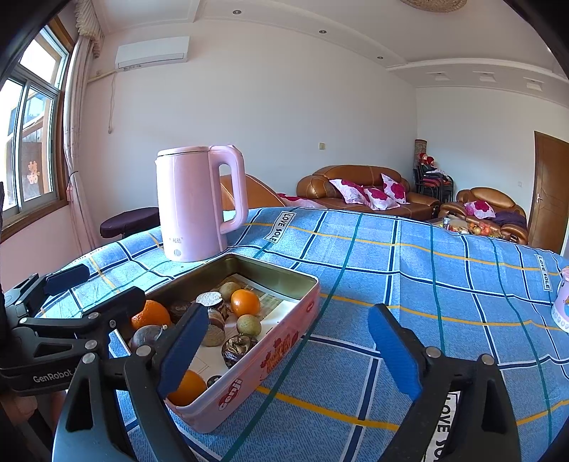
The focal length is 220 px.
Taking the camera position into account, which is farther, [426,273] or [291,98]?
[291,98]

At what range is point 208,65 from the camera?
164.3 cm

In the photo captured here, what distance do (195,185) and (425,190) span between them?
395.2 cm

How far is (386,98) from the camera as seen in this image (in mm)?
2892

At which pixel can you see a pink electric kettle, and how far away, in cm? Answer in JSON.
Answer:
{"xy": [199, 206], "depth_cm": 37.5}

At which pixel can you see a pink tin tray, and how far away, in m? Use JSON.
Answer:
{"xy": [285, 331], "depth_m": 0.185}

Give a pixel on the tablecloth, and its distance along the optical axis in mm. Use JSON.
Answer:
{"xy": [427, 284], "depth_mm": 281}

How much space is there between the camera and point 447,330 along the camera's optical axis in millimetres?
198

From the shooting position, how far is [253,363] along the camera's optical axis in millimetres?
150

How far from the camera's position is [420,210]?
2.521m

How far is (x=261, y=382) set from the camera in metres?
0.167

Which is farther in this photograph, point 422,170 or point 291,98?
point 422,170

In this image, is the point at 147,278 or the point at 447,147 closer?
the point at 147,278

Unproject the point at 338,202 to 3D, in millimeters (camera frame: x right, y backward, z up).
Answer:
(534, -2215, 446)

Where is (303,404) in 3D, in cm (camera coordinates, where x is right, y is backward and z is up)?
(1.4, -14.3, -13.0)

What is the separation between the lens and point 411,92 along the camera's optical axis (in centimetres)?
312.3

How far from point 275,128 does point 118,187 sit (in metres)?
1.842

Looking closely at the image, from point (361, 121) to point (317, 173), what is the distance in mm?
1245

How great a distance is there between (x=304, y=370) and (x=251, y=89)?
8.577 feet

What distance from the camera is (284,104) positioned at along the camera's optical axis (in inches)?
87.13
